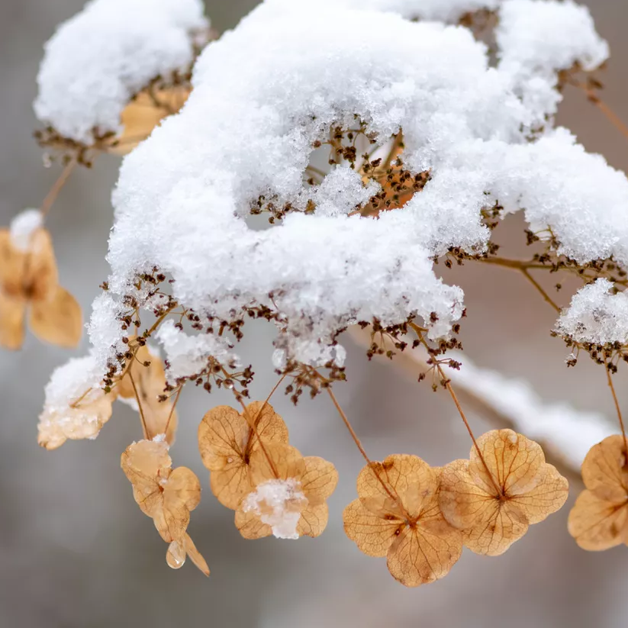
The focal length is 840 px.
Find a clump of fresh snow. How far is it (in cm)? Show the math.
Position in the image: (380, 94)
Edge pixels: (110, 240), (600, 53)
Size in the image = √((600 − 110)² + (240 − 53)²) = 524 px
Actual size ≈ 11.0 cm
Distance from the camera = focal length × actual size / size in the image = 840 × 11.0 / 524 = 17.6 cm
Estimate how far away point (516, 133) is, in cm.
18.8
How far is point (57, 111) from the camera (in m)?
0.222
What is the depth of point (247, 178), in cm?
17.3
